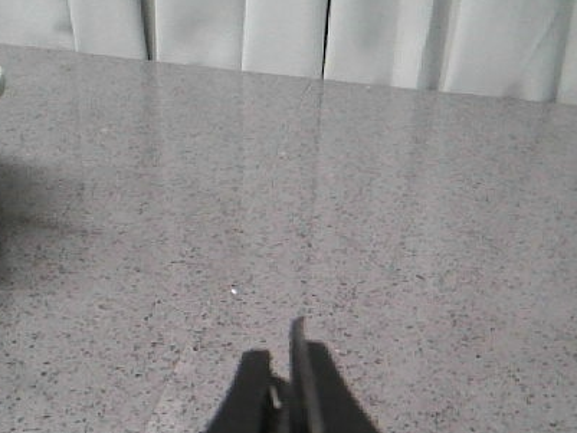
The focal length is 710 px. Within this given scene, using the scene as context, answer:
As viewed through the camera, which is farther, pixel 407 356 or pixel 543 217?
pixel 543 217

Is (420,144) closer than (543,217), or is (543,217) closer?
(543,217)

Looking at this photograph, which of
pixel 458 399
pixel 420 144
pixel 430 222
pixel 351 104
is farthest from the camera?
pixel 351 104

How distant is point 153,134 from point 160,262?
0.206 meters

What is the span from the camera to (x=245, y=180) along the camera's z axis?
55.5 centimetres

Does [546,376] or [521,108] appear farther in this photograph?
[521,108]

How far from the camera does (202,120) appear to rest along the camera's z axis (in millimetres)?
658

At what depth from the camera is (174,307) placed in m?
0.410

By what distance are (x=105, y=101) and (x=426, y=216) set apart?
13.46 inches

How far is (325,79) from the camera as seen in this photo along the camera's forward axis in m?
0.775

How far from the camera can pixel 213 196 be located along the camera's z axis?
0.529 m

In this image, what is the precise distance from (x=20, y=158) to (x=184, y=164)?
0.131m

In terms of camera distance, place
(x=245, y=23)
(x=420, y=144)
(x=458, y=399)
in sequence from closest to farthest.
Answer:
(x=458, y=399)
(x=420, y=144)
(x=245, y=23)

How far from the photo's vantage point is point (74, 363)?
36.4cm

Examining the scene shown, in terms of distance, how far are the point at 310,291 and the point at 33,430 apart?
176mm

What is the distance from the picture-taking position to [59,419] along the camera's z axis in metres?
0.332

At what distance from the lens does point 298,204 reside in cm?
52.5

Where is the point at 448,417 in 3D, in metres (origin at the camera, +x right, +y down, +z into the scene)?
(0.077, 0.097, 0.347)

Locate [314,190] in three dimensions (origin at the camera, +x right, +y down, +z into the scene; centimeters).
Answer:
(2.0, -2.0, 54.7)

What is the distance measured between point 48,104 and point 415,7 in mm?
377

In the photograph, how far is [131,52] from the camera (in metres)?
0.804

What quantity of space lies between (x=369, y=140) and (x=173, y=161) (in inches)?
7.05

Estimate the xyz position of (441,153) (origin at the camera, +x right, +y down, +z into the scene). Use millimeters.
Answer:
(133, -55, 622)
